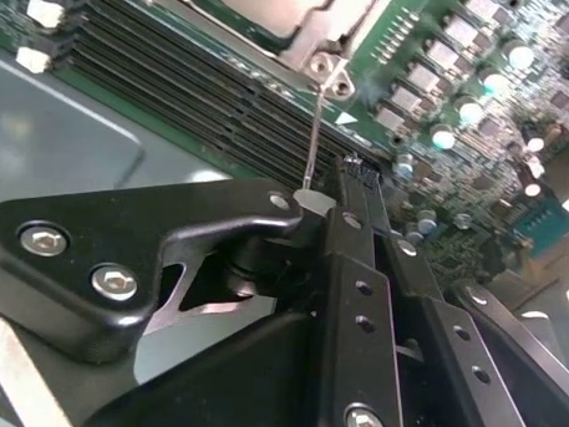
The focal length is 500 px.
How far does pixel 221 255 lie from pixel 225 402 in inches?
1.87

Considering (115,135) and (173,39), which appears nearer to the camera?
(173,39)

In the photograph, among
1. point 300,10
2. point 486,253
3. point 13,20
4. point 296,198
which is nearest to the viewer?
point 296,198

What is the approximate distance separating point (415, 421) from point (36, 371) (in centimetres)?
5.6

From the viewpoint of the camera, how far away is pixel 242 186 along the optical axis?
0.379 feet

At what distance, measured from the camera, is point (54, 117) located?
0.205 m

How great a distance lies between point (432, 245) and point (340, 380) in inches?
7.01

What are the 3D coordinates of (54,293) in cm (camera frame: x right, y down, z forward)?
(-3.2, 1.1, 6.9)

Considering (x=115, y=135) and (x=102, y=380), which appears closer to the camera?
(x=102, y=380)

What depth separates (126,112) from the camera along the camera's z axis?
8.50 inches

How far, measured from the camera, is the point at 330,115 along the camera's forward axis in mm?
204

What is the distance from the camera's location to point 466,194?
0.709 feet

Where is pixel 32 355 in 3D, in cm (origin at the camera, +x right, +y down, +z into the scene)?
(-3.5, 2.0, 7.0)

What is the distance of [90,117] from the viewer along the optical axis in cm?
20.9

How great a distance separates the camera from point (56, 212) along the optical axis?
82mm

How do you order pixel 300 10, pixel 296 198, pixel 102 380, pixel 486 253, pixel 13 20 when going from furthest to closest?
1. pixel 486 253
2. pixel 13 20
3. pixel 300 10
4. pixel 296 198
5. pixel 102 380

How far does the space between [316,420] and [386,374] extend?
1.6cm

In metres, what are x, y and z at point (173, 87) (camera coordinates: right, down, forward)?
(-0.045, -0.051, 0.203)

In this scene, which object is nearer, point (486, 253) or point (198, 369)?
point (198, 369)

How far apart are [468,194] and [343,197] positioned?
99mm

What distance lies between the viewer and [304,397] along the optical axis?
0.236 feet

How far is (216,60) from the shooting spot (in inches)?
7.65
